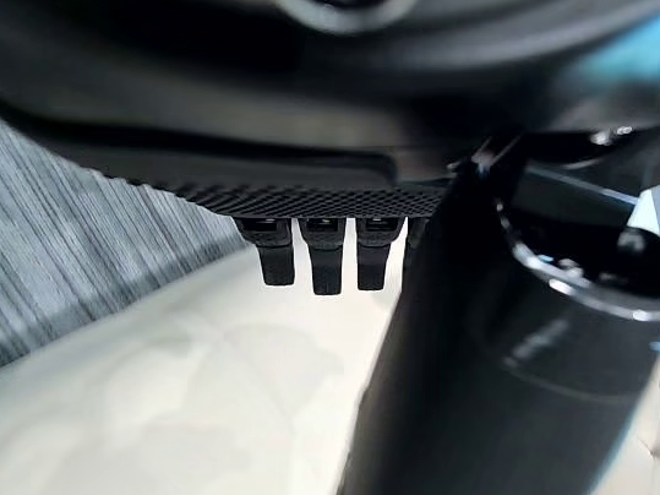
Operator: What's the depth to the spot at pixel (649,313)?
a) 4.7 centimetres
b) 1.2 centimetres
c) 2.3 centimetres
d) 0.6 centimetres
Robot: a) 4.7 centimetres
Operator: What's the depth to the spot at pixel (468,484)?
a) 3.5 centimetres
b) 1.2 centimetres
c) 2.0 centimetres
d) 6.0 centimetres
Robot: d) 6.0 centimetres
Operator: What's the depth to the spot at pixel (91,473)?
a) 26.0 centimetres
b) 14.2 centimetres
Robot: a) 26.0 centimetres
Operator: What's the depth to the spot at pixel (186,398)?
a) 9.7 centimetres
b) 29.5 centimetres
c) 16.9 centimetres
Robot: b) 29.5 centimetres
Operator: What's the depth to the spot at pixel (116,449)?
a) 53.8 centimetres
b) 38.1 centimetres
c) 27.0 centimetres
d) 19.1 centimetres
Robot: c) 27.0 centimetres
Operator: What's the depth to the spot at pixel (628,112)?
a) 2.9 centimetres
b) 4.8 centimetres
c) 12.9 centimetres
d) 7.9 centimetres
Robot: b) 4.8 centimetres
